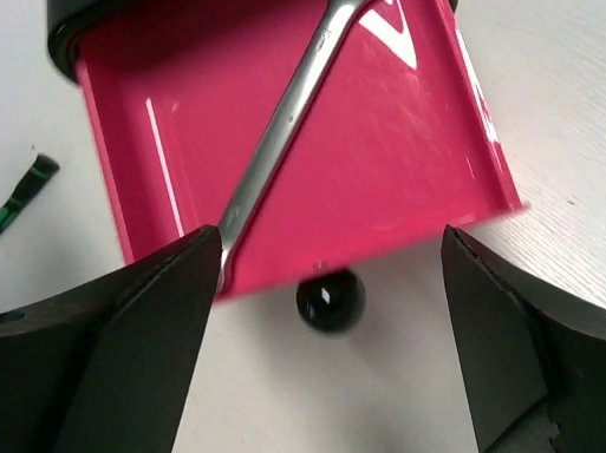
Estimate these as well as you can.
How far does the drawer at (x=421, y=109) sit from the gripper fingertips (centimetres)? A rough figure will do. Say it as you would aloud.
eight centimetres

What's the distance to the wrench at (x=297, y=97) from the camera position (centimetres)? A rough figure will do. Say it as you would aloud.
twenty-one centimetres

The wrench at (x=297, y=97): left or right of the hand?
left

